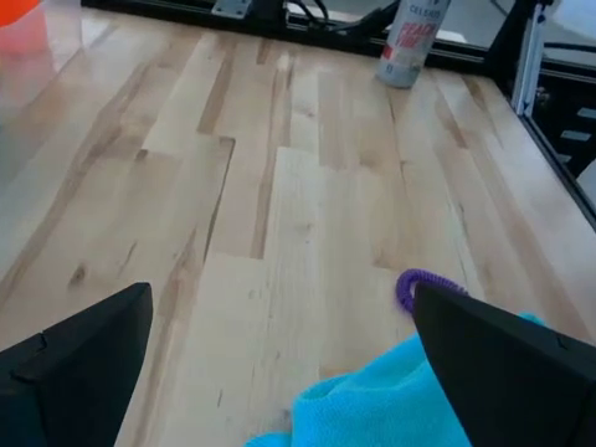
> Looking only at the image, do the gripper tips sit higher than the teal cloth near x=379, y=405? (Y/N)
Y.
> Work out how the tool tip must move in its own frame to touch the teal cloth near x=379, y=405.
5.3 cm right; 9.2 cm down; 5.6 cm forward.
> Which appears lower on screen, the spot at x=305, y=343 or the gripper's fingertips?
The spot at x=305, y=343.
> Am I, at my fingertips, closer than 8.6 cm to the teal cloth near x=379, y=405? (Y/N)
N.
